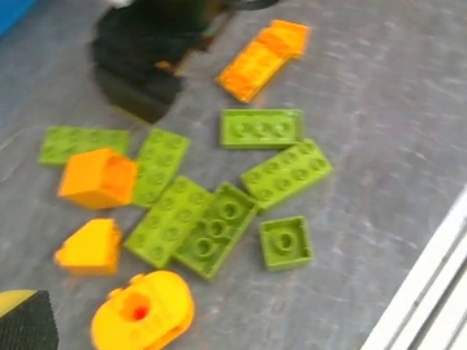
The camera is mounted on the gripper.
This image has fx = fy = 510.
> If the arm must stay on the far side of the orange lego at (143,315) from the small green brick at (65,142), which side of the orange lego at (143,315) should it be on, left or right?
Right.
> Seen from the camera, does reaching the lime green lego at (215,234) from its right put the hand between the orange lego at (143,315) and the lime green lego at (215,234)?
No.
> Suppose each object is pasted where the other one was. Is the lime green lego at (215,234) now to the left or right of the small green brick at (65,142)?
Left.
